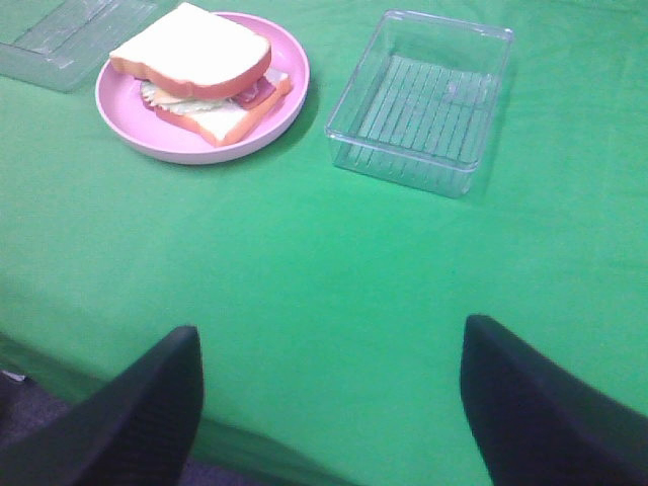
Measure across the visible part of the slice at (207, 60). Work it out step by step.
Real span ≈ 12.6 cm
Edges: (141, 32), (256, 81)
Span in the image = √((256 - 141)² + (81 - 32)²) = 125 px
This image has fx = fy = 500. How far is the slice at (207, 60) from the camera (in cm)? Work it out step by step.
Distance from the camera = focal length × real span / span in the image = 500 × 12.6 / 125 = 50.4 cm
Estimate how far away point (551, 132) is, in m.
0.485
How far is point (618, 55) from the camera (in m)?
0.548
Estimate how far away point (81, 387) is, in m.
0.381
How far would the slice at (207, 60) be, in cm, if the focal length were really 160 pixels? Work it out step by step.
Distance from the camera = focal length × real span / span in the image = 160 × 12.6 / 125 = 16.1 cm
